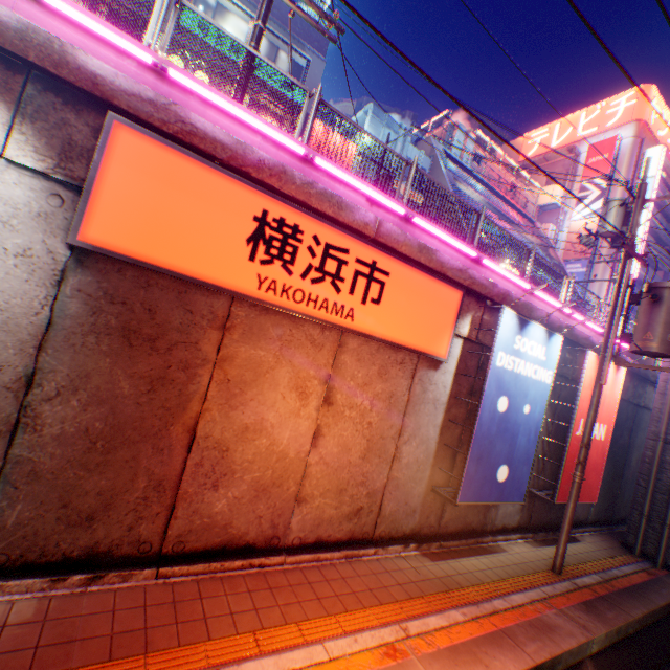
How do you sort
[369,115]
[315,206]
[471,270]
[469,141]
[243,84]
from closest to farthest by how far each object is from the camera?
[315,206] < [243,84] < [471,270] < [369,115] < [469,141]

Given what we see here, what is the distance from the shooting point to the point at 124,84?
401 centimetres

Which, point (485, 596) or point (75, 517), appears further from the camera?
point (485, 596)

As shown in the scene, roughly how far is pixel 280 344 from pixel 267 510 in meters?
2.81

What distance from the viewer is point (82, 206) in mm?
3957

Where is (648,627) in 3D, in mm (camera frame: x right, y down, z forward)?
(7254, 6769, 7750)

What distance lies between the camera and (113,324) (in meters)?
4.34

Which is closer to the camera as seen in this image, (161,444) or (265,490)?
(161,444)

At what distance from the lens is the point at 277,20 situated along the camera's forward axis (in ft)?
51.1

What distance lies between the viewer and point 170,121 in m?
4.28

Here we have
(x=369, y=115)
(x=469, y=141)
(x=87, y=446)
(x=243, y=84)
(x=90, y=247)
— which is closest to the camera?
(x=90, y=247)

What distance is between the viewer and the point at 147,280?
176 inches

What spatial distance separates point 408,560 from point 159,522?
4.96 m

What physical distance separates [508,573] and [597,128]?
48587 mm

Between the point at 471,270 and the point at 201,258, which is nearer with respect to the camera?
the point at 201,258

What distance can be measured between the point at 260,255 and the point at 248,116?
2.11m

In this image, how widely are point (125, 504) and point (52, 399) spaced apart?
5.61ft

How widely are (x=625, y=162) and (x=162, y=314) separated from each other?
4725cm

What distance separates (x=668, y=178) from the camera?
38781 mm

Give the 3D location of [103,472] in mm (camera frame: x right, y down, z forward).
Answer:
(-3061, 1817, 4422)

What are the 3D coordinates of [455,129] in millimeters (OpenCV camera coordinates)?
(10681, -18172, 29594)

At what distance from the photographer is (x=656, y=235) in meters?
40.0

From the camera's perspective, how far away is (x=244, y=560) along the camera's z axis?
212 inches
